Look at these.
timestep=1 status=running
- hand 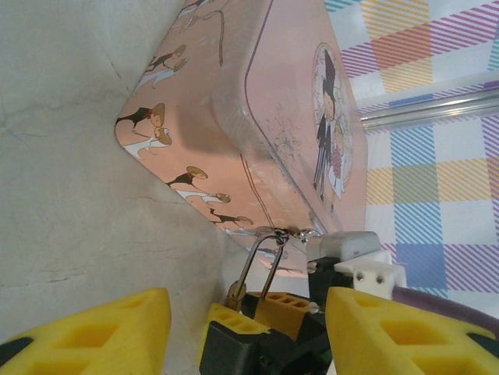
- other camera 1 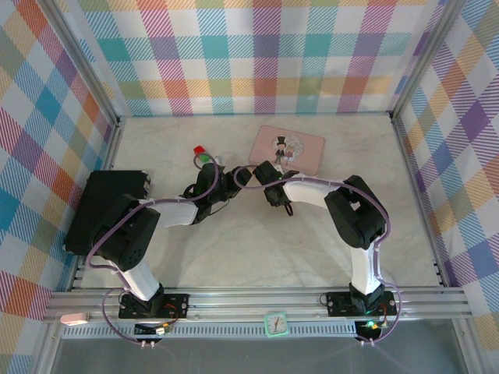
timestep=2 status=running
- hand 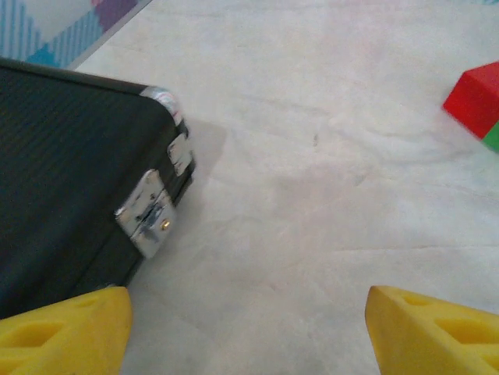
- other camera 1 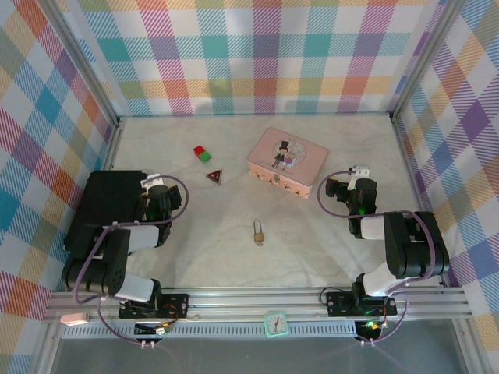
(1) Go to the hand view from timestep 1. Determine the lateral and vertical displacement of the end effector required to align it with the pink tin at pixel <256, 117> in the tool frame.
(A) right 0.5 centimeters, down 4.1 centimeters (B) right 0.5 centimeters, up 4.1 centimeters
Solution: B
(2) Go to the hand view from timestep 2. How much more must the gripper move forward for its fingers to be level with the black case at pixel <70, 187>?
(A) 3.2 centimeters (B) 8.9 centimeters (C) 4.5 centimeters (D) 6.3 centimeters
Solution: A
